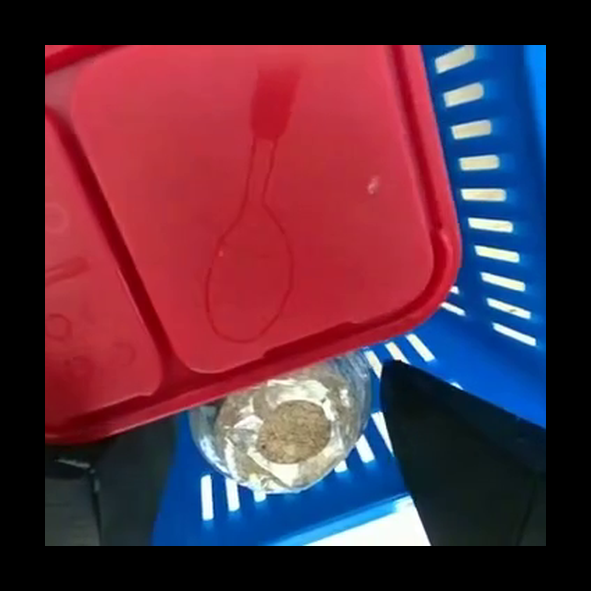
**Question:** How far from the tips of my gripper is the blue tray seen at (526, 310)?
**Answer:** About 2 inches

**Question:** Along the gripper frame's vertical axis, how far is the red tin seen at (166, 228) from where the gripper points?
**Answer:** 2 inches up

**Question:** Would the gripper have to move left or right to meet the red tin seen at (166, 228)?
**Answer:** Left

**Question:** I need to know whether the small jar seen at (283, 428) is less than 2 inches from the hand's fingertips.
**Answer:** Yes

